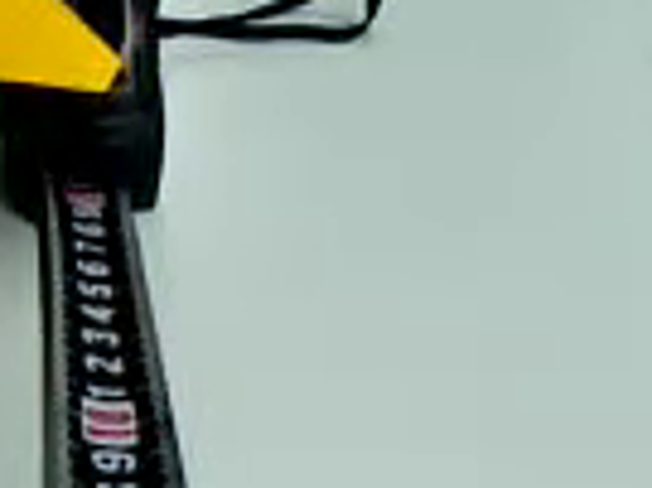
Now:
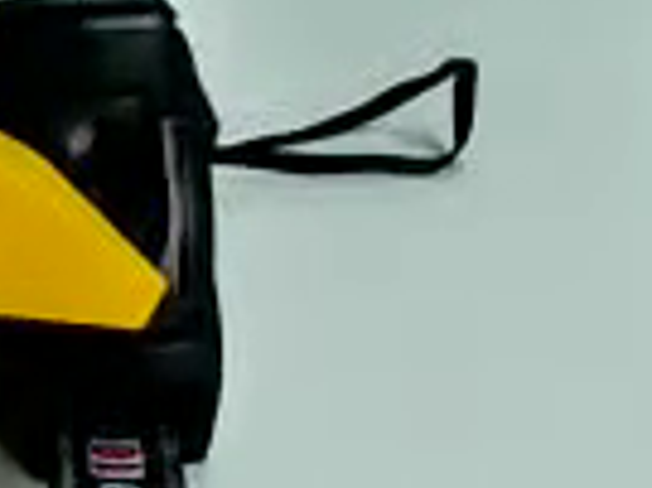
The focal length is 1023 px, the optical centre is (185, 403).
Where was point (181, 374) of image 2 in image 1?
[129, 140]
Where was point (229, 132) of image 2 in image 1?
[186, 16]
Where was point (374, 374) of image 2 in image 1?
[285, 161]
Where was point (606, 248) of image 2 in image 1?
[484, 89]
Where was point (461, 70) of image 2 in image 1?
out of view
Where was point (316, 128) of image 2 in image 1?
[256, 10]
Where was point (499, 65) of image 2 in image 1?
out of view
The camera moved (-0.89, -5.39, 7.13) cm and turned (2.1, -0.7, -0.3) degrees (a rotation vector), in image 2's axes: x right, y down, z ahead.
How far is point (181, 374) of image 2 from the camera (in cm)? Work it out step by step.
Same point in image 1: (129, 140)
Lens distortion: too large to triangulate
Depth ≈ 19.2 cm
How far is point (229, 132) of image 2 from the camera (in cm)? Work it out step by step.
Same point in image 1: (186, 16)
Lens distortion: too large to triangulate
Depth ≈ 34.0 cm
